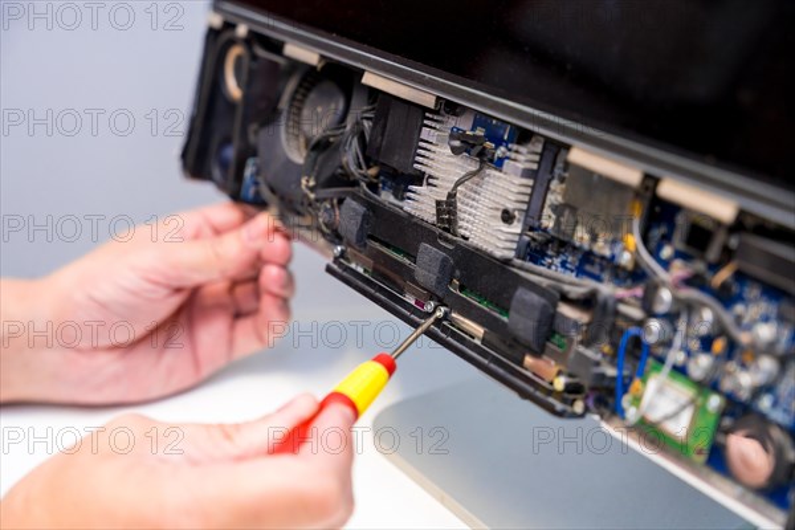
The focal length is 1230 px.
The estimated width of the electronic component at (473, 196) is 7 cm.
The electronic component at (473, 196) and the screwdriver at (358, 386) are 13 cm apart.
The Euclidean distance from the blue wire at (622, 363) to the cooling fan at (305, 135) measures 30 cm.
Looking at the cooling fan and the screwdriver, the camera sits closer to the screwdriver.
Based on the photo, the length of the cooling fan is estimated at 9 cm.
